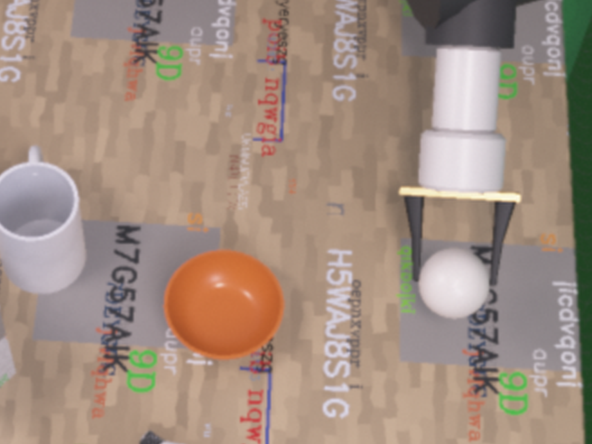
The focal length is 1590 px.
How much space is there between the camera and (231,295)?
1390mm

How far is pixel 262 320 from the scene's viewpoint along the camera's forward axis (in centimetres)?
137.5

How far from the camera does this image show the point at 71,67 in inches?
58.97

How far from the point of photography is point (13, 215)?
1.385 m

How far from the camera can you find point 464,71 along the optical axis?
1260 mm

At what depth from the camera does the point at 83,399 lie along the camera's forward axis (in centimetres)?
134.0

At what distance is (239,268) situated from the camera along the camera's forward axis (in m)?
1.387
